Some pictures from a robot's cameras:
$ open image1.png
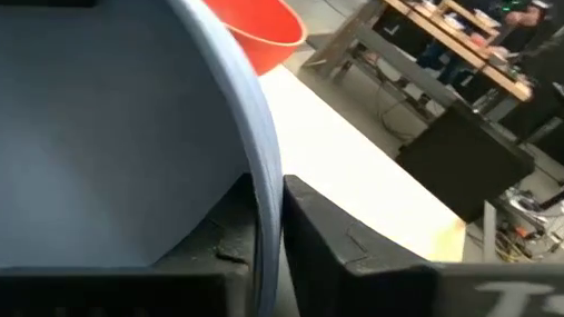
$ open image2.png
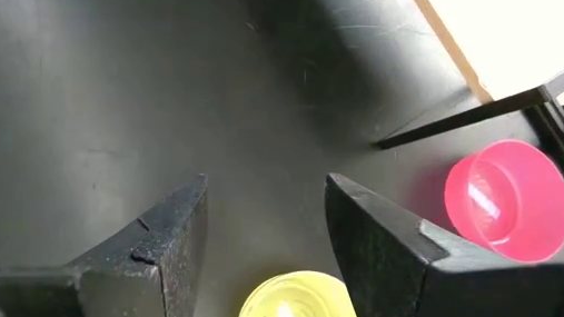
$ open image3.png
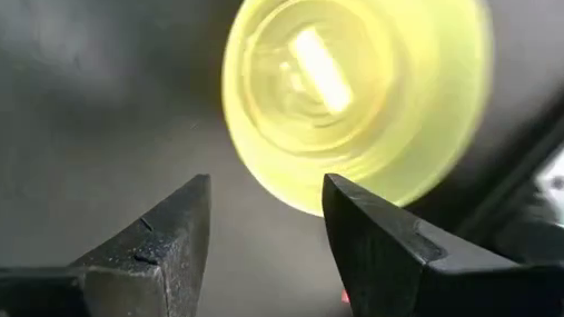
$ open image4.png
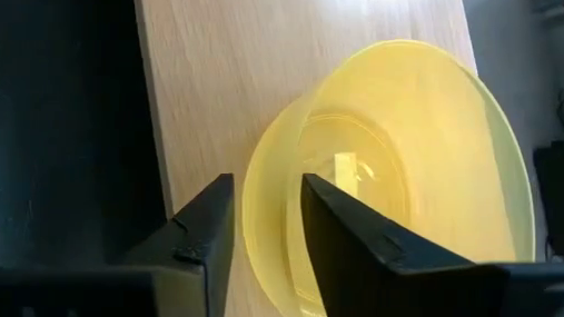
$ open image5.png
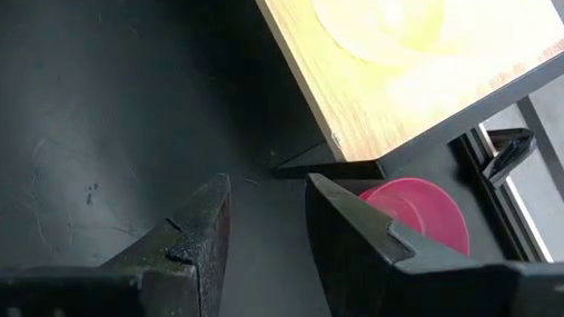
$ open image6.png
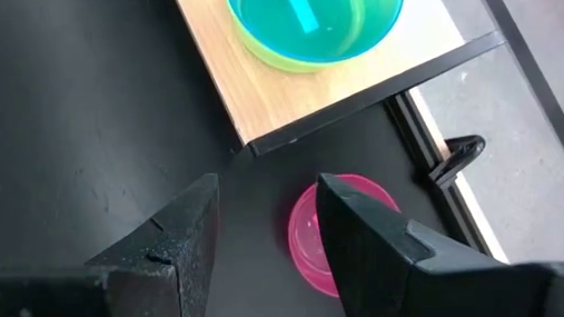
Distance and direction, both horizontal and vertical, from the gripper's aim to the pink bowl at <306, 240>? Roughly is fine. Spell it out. right six centimetres, then down nineteen centimetres
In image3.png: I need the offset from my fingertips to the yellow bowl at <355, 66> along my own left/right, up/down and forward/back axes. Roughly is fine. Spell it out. right five centimetres, then up two centimetres, then forward nine centimetres
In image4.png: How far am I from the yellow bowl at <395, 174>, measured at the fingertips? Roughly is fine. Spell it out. nine centimetres
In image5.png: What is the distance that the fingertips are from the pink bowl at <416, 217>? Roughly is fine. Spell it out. thirty-two centimetres
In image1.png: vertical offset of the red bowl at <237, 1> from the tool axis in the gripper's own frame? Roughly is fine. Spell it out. up five centimetres
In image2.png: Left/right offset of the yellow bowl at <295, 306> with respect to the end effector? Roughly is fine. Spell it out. right four centimetres
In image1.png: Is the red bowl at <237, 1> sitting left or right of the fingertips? left
